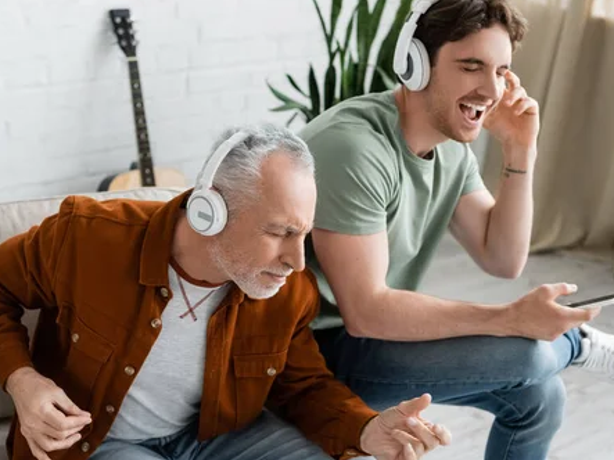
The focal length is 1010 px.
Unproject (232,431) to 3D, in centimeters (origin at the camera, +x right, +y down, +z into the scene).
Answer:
(-13, 34, 170)

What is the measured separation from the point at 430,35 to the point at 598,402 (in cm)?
137

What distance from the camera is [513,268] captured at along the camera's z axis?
6.78 feet

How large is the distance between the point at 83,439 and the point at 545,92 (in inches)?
99.9

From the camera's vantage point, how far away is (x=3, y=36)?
2.86 m

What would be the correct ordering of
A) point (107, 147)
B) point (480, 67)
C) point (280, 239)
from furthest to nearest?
1. point (107, 147)
2. point (480, 67)
3. point (280, 239)

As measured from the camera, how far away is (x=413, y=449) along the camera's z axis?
1.54 meters

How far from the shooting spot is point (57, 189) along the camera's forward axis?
3.11 m

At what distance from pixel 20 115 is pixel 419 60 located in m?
1.55

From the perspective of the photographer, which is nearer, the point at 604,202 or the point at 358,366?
the point at 358,366

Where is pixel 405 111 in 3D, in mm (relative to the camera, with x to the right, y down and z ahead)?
(186, -224, 1904)

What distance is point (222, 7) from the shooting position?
3237 mm

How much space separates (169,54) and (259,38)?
0.33 m

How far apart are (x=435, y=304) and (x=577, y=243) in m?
2.02

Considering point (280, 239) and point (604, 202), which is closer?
point (280, 239)

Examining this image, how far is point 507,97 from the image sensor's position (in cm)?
197

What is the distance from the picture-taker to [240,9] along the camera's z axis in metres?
3.28

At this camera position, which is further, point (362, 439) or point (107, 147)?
point (107, 147)

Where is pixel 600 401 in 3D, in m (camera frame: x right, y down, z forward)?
(0.80, 0.47, 2.78)

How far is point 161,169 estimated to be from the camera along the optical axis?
3.21 m

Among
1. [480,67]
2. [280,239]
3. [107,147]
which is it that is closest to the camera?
[280,239]

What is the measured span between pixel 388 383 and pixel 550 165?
201 centimetres

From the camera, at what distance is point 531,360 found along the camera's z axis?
181 centimetres
